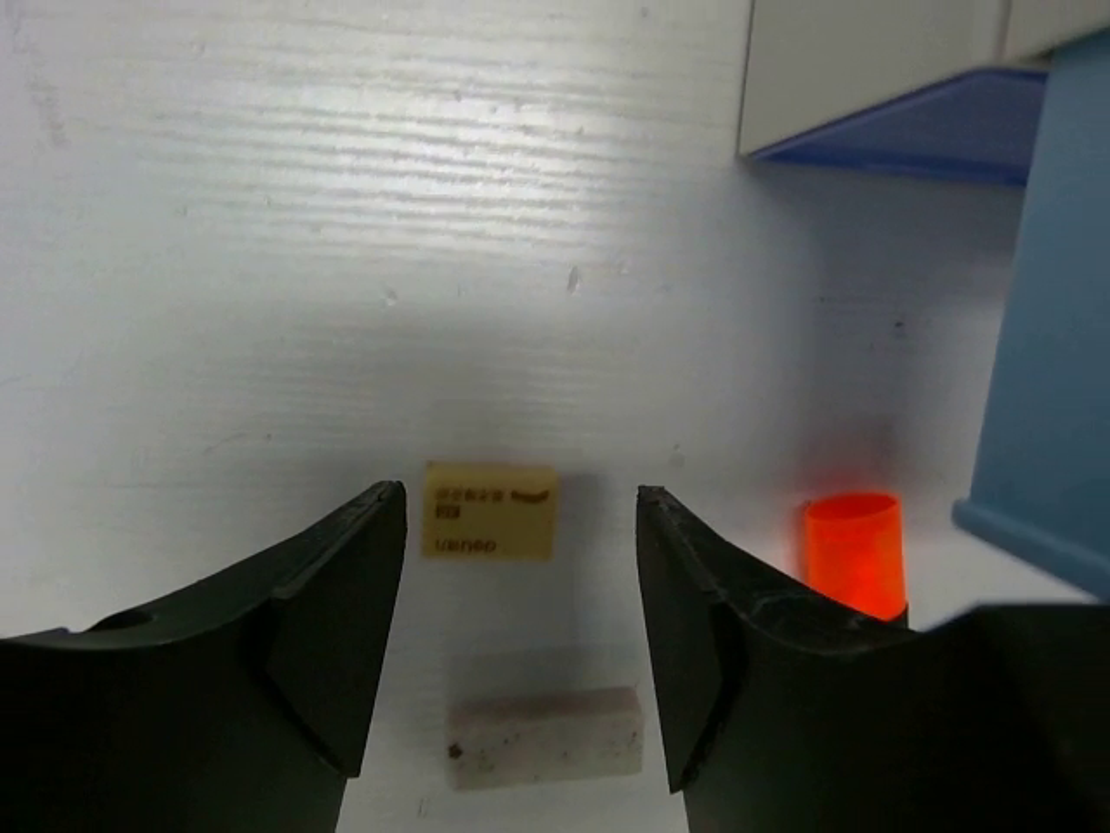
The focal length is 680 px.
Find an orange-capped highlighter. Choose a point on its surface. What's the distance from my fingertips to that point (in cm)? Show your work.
Where the fingertips would meet: pixel (517, 499), depth ≈ 14.9 cm
Orange-capped highlighter: pixel (854, 530), depth ≈ 17.8 cm
Forward = object depth - fingertip depth = 17.8 - 14.9 = 2.9 cm
Right of the fingertips ≈ 8.7 cm
Down from the fingertips ≈ 1.1 cm
Straight-line distance = √(forward² + right² + down²) = √(2.9² + 8.7² + 1.1²) = 9.2 cm
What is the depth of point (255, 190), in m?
0.15
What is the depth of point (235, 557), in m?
0.17
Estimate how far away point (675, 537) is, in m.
0.11
